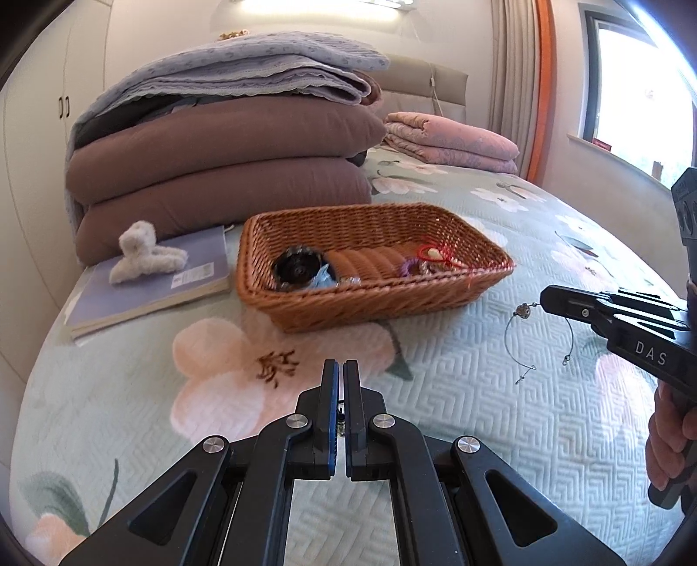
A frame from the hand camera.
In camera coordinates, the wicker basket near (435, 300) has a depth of 26.0 cm.
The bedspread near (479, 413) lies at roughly 18.8 cm from the camera.
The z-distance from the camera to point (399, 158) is 104.7 cm.
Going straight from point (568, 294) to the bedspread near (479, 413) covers 11.9 cm.
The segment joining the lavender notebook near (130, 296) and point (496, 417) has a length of 43.0 cm.
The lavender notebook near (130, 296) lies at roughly 27.2 cm from the camera.
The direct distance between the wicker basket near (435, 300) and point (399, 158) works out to 100.7 cm.
